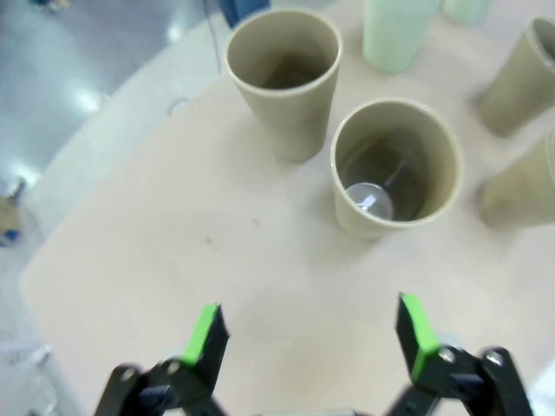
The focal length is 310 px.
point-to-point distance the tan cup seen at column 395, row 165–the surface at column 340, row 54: 122 mm
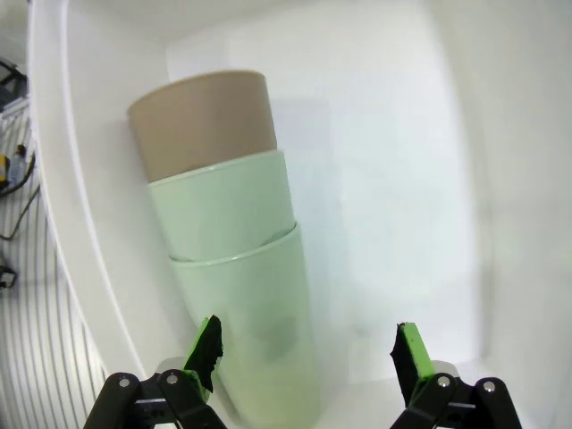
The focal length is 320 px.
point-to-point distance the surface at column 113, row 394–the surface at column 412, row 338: 105 mm
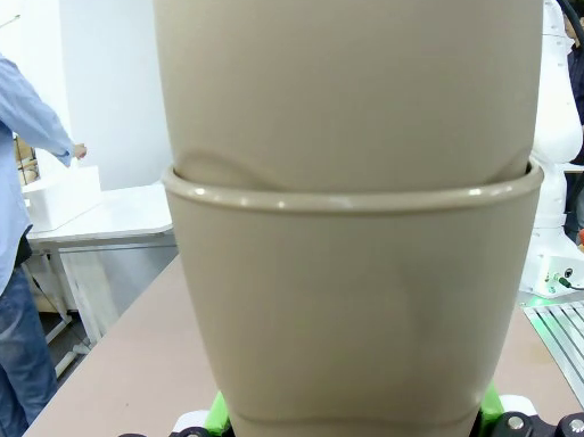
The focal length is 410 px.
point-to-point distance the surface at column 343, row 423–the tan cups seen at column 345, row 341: 21 mm
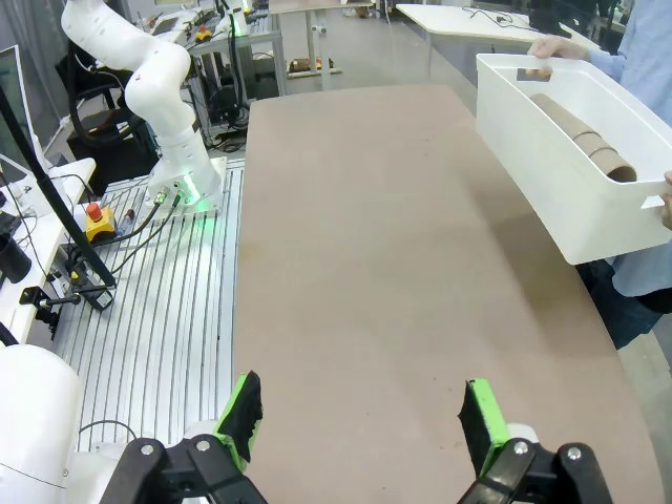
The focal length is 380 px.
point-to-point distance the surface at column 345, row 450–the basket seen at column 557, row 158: 447 mm
